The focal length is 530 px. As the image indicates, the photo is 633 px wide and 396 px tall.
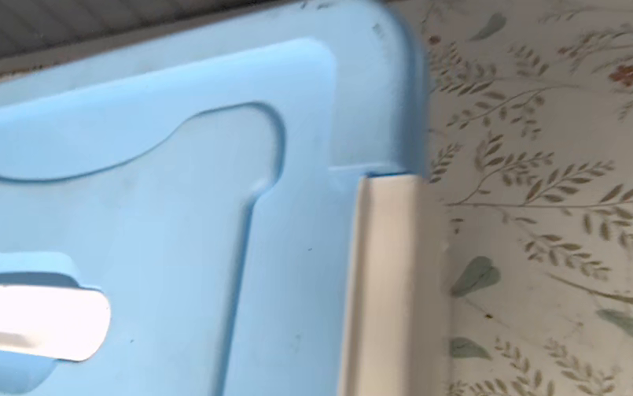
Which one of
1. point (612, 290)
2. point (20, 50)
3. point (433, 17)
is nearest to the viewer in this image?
point (612, 290)

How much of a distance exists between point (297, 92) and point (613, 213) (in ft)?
0.673

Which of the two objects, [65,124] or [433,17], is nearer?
[65,124]

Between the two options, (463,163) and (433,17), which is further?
(433,17)

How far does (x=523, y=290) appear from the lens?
0.993 ft

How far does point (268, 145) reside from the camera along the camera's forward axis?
186 millimetres

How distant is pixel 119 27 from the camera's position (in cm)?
61.1

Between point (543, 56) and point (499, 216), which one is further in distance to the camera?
point (543, 56)

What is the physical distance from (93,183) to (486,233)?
0.730 feet

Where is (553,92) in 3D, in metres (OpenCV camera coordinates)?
(0.146, -0.062, 0.338)

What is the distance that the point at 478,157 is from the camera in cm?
34.4

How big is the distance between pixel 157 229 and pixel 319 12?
95 millimetres

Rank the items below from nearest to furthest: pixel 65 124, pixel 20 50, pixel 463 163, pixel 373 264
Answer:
pixel 373 264 < pixel 65 124 < pixel 463 163 < pixel 20 50

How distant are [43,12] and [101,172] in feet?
1.608

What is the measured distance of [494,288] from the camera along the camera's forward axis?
31.0 centimetres

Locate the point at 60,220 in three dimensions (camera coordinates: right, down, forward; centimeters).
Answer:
(-11.0, 0.9, 22.0)

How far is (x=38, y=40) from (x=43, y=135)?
50.3 cm

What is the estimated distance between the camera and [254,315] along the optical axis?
165 mm

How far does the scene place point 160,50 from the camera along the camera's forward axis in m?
0.222

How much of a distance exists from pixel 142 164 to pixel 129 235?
0.028 meters

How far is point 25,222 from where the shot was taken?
23.0cm

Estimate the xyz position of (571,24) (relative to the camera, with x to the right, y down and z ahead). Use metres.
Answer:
(0.162, -0.104, 0.350)

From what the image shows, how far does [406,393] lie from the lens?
0.450ft
